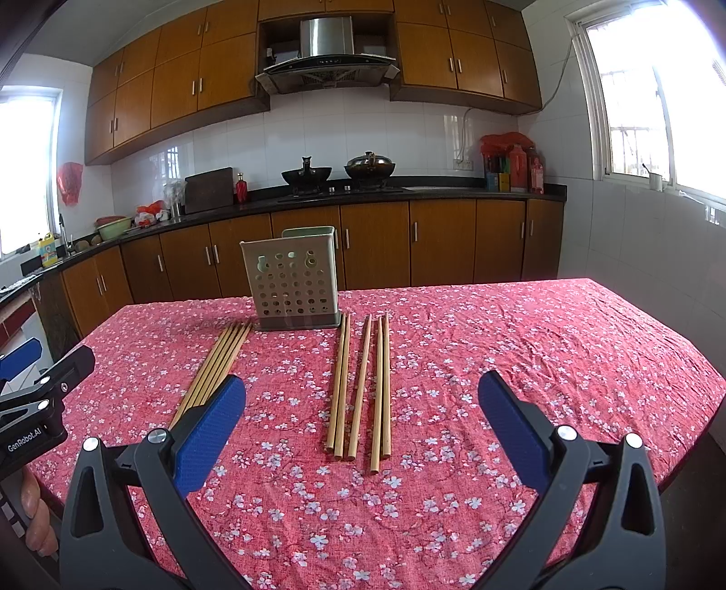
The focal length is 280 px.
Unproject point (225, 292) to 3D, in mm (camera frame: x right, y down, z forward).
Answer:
(-844, -13, 1589)

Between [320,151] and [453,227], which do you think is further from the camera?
[320,151]

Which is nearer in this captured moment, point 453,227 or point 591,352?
point 591,352

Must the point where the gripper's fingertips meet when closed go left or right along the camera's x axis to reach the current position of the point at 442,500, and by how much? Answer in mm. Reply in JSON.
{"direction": "right", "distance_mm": 60}

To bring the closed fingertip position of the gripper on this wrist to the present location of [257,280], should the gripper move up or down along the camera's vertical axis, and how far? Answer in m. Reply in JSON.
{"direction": "up", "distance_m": 0.059}

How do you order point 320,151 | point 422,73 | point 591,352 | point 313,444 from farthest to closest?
point 320,151 → point 422,73 → point 591,352 → point 313,444

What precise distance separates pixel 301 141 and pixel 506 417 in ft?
7.055

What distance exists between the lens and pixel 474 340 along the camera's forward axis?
0.376m

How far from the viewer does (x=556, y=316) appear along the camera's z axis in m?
0.418

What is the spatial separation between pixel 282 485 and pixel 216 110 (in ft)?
6.824

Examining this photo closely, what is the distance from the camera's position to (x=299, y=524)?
151 mm

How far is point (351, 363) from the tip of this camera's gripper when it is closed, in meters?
0.221

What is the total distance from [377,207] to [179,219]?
1311 millimetres

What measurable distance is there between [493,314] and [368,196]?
118.8 cm

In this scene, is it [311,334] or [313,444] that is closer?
[313,444]

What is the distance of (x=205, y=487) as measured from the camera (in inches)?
6.75

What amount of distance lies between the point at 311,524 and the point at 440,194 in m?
1.608

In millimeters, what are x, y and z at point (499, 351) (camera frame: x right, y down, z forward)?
(184, 76, 340)

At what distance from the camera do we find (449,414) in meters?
0.252

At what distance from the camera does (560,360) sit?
0.302 m

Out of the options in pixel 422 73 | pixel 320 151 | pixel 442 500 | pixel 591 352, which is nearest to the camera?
pixel 442 500

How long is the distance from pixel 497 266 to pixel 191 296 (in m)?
2.005

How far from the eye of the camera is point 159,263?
1463 millimetres

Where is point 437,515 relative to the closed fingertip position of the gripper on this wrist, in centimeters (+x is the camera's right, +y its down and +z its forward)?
(5.4, 12.7, 2.6)

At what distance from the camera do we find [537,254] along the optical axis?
1.678 metres

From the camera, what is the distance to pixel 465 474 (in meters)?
0.185

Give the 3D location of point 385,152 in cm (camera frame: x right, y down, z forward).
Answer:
(16.9, -106.3, 190.1)
